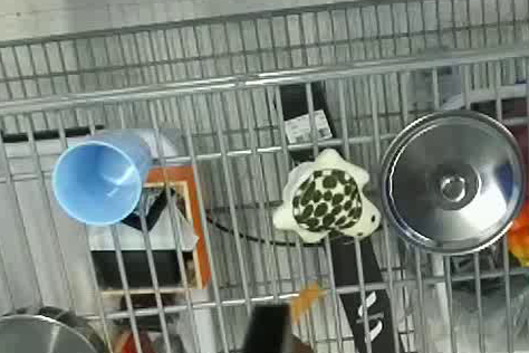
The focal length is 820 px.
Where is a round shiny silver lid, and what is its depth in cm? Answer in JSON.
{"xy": [453, 173], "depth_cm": 53.0}
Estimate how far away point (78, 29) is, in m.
1.223
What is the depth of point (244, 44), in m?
1.222
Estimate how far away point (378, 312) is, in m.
1.054
